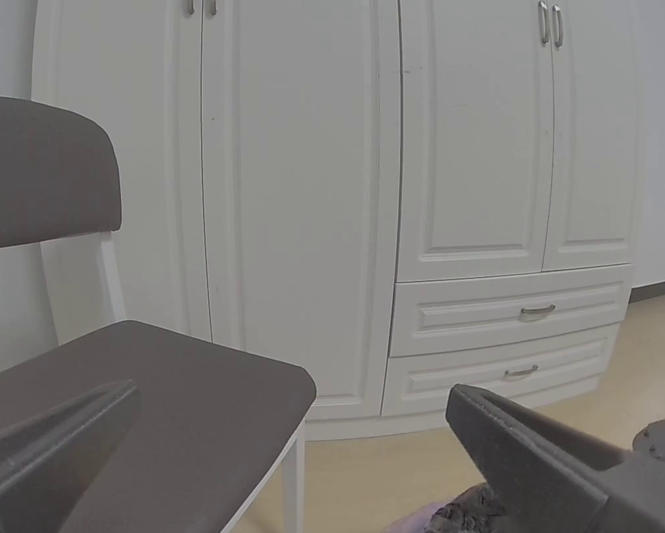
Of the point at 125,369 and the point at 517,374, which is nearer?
the point at 125,369

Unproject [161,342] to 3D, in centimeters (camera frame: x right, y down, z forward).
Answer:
(-25.0, 11.8, 46.6)

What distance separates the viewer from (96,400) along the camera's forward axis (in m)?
0.076

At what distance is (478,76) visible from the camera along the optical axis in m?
0.641

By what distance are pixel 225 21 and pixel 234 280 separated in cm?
52.6

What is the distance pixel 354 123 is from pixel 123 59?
0.487 m

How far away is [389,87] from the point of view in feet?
2.040

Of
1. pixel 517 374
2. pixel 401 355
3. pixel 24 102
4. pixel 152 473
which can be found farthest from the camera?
pixel 517 374

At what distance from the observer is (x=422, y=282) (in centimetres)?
75.5

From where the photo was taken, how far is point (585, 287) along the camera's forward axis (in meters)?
0.842

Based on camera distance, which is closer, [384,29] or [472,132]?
[384,29]

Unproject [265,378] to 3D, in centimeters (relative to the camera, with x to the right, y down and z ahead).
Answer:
(-8.1, 14.0, 41.3)

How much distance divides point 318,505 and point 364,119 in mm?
815

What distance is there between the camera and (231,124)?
1.955 feet

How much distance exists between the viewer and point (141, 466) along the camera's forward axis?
0.254 metres

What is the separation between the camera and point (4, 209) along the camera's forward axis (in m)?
0.312

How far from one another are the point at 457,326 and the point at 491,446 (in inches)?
30.57

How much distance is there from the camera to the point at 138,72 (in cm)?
53.2

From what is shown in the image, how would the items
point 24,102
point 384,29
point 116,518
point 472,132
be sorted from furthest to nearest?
point 472,132 → point 384,29 → point 24,102 → point 116,518

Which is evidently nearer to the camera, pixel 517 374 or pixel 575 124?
pixel 575 124

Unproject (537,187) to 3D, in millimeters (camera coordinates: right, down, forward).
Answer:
(492, -175, 739)

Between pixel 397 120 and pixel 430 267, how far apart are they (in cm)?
32.2

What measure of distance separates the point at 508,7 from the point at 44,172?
0.968 metres
